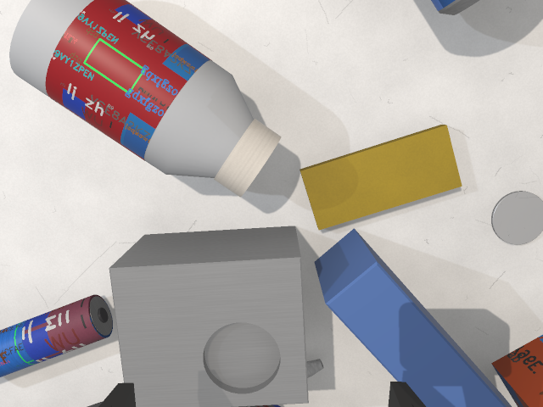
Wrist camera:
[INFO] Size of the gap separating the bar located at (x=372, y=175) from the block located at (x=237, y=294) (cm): 1
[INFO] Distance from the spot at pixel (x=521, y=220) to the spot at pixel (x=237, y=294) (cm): 14
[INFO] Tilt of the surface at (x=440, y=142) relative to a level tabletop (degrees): 0
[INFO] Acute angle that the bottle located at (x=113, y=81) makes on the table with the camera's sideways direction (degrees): 34
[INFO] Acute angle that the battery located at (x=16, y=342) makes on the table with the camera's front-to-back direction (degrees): 67
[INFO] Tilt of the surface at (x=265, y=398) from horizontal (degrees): 0
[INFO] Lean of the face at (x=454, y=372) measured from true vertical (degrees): 90
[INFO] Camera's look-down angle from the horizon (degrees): 79
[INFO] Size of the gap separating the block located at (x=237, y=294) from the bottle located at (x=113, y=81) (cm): 2
